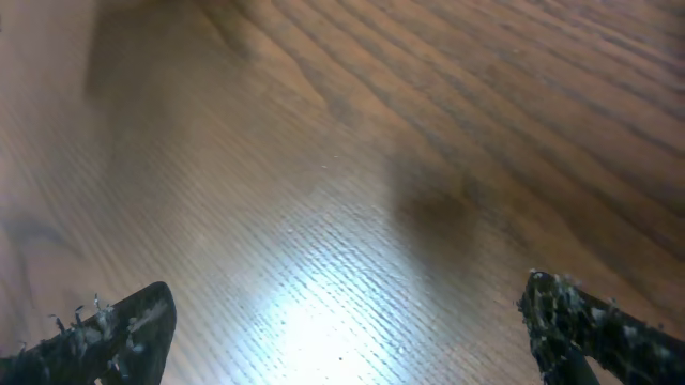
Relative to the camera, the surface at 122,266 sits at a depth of 23.2 cm.
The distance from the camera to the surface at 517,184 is 15.0 cm.
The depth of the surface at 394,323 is 16.5 cm.
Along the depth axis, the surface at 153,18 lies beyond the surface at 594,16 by 9.5 cm.
